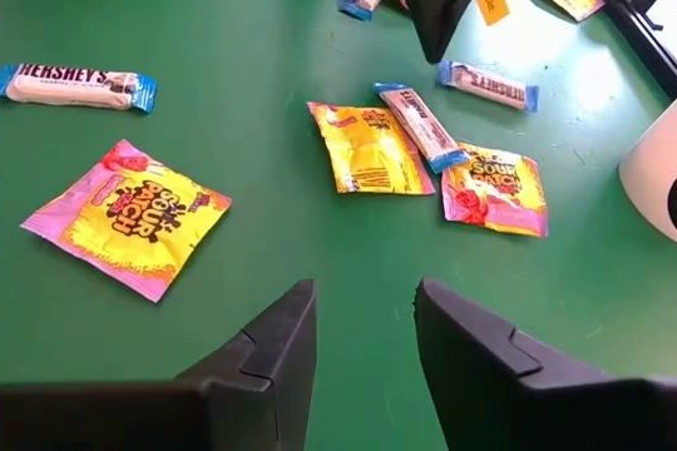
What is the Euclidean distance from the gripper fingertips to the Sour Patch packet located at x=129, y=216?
About 16.8 cm from the Sour Patch packet located at x=129, y=216.
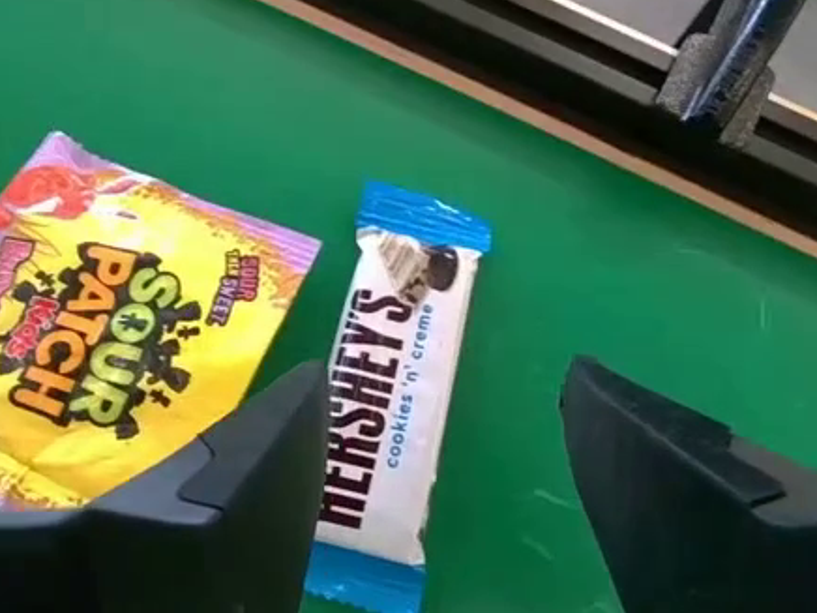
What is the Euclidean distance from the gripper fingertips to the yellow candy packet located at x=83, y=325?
About 8.1 cm from the yellow candy packet located at x=83, y=325.
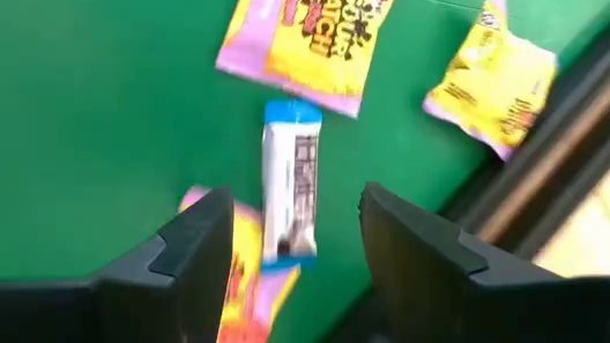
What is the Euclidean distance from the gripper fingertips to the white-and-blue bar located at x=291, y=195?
About 9.4 cm from the white-and-blue bar located at x=291, y=195.
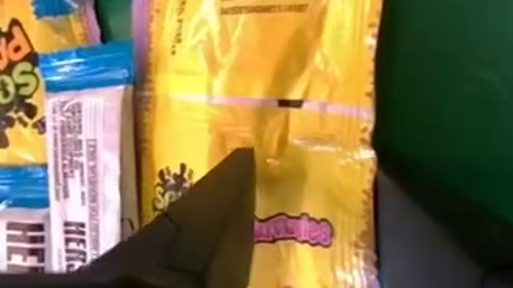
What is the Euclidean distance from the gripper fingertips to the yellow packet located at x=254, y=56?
About 2.9 cm from the yellow packet.
